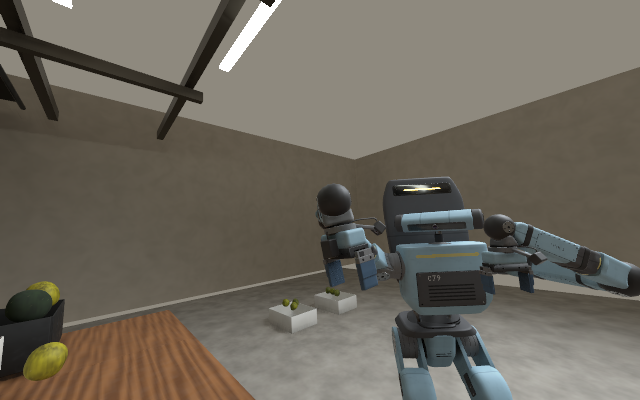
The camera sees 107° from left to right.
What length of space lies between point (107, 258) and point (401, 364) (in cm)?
584.2

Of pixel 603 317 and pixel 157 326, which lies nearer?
pixel 157 326

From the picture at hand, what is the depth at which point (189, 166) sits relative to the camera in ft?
19.487

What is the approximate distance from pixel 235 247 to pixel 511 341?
19.173 ft

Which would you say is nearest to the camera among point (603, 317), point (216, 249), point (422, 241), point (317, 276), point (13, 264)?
point (422, 241)

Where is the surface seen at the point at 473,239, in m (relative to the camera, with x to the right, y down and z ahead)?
(4.491, 1.156, 6.959)

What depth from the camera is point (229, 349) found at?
2.950 m

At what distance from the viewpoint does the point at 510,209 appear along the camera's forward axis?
20.851 feet

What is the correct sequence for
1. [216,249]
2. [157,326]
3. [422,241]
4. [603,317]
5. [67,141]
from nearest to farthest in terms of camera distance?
[422,241] < [157,326] < [603,317] < [67,141] < [216,249]

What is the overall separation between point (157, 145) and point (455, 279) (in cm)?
647.7

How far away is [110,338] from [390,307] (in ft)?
12.469

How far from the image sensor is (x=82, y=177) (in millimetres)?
4628

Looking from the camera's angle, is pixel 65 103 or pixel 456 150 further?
pixel 456 150

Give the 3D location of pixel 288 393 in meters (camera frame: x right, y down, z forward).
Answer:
(-0.277, 1.702, 2.092)

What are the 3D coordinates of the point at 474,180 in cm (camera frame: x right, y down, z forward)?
(455.3, -57.5, 700.8)

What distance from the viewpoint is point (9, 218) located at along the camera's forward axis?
3977mm

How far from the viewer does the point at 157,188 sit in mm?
5429

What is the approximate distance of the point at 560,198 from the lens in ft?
18.590

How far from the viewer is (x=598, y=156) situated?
5257mm

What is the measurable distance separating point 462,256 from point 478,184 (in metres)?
7.127

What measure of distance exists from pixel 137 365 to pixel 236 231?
17.752ft

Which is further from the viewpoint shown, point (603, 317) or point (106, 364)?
point (603, 317)

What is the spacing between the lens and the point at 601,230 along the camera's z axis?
517.7cm
